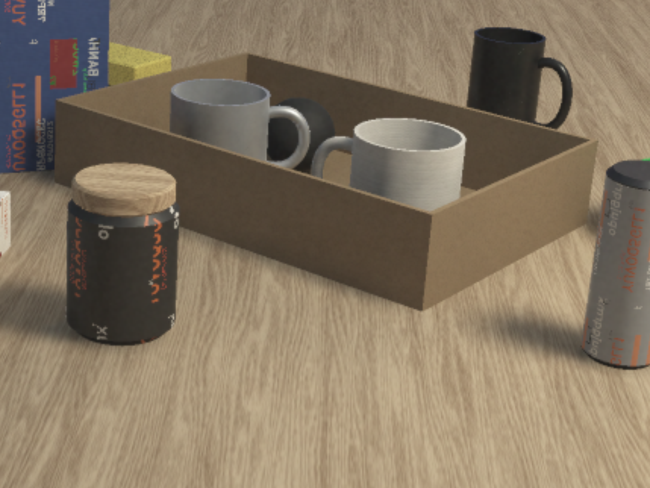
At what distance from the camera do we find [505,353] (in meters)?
1.00

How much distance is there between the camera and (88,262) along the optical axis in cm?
94.1

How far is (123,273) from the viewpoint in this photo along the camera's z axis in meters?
0.94

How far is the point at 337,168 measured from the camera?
1.33 meters

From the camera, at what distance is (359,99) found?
1.35 m

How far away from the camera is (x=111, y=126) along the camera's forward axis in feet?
3.92

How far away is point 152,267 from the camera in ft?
3.10

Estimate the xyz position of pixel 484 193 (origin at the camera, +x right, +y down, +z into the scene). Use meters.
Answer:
(0.118, -0.038, 1.082)

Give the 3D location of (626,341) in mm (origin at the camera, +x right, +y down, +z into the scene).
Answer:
(201, 65, 978)

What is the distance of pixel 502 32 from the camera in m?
1.44

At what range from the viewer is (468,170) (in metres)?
1.30

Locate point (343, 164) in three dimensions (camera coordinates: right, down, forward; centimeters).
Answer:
(1.7, -7.4, 134.8)
